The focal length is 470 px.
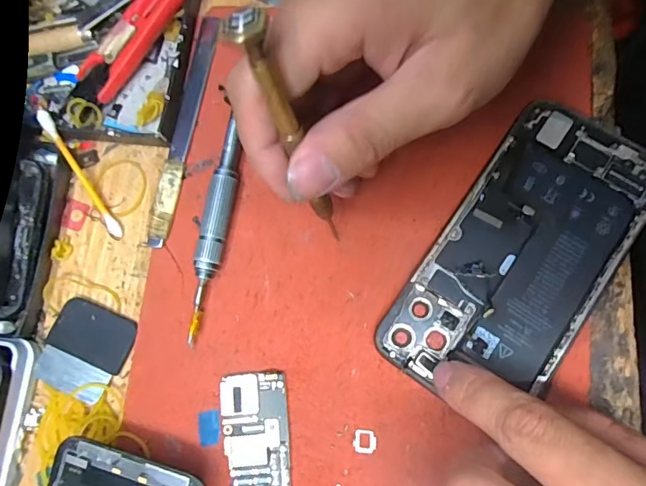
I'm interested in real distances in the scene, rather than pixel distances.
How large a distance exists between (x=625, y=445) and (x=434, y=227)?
4.33 inches

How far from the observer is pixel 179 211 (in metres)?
0.23

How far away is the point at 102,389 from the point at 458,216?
0.608 ft

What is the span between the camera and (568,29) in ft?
0.79

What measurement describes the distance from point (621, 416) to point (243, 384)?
16.4 cm

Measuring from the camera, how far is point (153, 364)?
22.0 cm

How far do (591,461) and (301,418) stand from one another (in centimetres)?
11.4

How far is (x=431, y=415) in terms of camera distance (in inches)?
8.03

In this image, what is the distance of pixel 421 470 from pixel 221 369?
9.8 centimetres

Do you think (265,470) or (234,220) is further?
(234,220)

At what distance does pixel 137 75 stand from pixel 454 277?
196 millimetres

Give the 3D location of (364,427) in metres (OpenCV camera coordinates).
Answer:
(0.018, 0.081, 0.205)

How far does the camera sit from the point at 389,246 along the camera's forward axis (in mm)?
223

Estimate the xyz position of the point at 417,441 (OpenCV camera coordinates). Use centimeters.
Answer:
(4.1, 8.5, 20.2)

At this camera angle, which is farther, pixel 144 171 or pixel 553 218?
pixel 144 171

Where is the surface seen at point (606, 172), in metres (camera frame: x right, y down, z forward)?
(0.128, -0.032, 0.212)

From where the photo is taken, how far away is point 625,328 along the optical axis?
20.7 centimetres

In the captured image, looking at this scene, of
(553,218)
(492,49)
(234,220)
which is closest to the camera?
(492,49)

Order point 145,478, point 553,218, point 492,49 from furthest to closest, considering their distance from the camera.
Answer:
point 553,218
point 145,478
point 492,49

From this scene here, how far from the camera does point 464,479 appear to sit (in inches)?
5.62

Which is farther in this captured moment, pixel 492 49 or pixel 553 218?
pixel 553 218

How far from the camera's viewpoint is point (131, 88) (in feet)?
0.83

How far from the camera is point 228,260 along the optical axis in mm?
227
